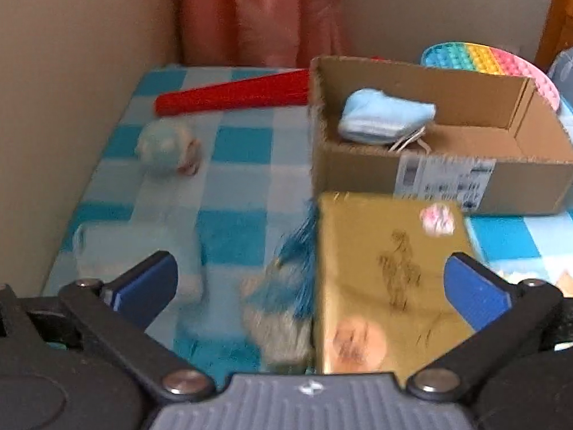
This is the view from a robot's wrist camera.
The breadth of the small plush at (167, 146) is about 5.5 cm.
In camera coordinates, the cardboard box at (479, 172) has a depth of 30.4 cm.
